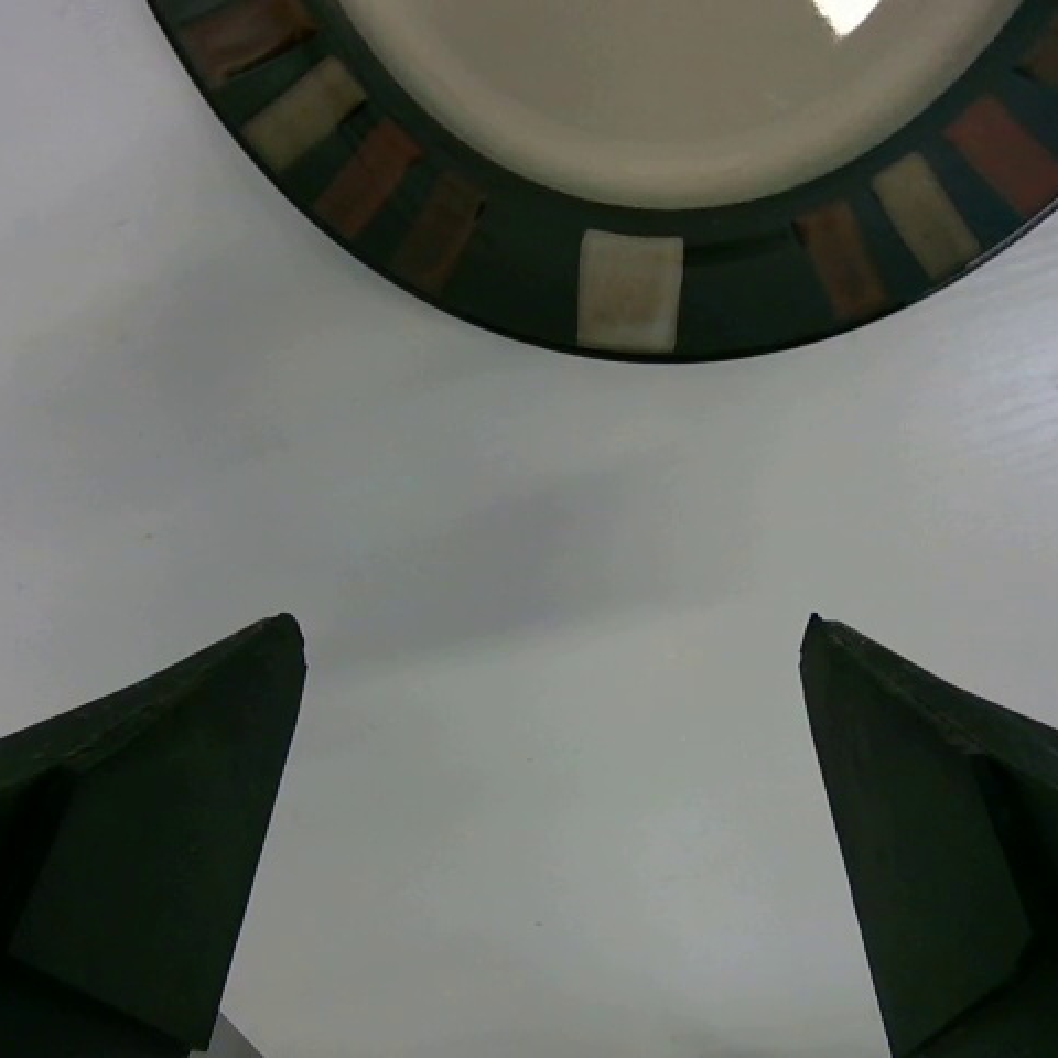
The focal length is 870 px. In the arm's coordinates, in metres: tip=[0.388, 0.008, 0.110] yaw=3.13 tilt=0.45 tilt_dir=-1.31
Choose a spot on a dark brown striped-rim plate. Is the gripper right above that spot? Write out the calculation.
Dark brown striped-rim plate: pixel (558, 270)
Where the gripper would land: (607, 446)
Offset right in the image ≈ -0.009 m
Offset up in the image ≈ 0.050 m
Image right, in the arm's axes = (cos(yaw), sin(yaw)) = (cos(3.13), sin(3.13)) = (-1.000, 0.012)
Image up, in the arm's axes = (-sin(yaw), cos(yaw)) = (-0.012, -1.000)
Move = offset right × image right + offset up × image up = -0.009 × (-1.000, 0.012) + 0.050 × (-0.012, -1.000) = (0.008, -0.050) m
New position = tip + move = (0.388, 0.008) + (0.008, -0.050) = (0.396, -0.042) m
Distance to move = √(0.008² + (-0.050)²) = 0.051 m
Lined up (within 0.02 m)? 0.051 ≥ 0.02, so no
